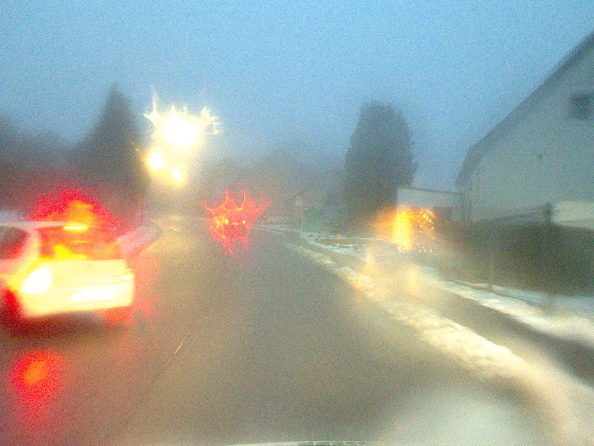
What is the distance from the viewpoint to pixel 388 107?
3952 centimetres

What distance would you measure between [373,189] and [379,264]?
1815 centimetres

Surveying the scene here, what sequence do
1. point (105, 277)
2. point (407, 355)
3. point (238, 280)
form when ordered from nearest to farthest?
point (407, 355)
point (105, 277)
point (238, 280)

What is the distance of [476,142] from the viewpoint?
75.7 feet

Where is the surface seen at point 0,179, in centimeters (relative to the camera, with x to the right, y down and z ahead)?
(-1009, -142, 2070)

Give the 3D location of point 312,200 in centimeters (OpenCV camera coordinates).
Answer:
(186, -246, 7059)

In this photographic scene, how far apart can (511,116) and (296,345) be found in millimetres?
18398

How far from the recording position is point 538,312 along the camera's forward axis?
31.7 feet

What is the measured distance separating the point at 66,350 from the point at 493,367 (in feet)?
16.6

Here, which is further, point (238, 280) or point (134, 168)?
point (134, 168)

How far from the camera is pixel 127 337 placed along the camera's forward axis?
790 centimetres

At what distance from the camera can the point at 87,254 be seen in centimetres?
790

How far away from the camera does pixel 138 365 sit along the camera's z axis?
6.54 metres

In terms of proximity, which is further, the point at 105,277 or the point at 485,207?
the point at 485,207

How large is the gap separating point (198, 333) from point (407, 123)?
33.1 meters

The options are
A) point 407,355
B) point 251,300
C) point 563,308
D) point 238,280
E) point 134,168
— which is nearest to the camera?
point 407,355

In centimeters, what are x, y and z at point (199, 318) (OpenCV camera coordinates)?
(-151, 141, 938)

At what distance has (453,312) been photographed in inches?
375

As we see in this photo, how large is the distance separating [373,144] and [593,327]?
31.7 meters

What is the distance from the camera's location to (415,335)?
8.30 m

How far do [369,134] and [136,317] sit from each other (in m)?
32.8

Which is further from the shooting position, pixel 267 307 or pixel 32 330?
pixel 267 307

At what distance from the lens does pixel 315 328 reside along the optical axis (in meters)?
8.70
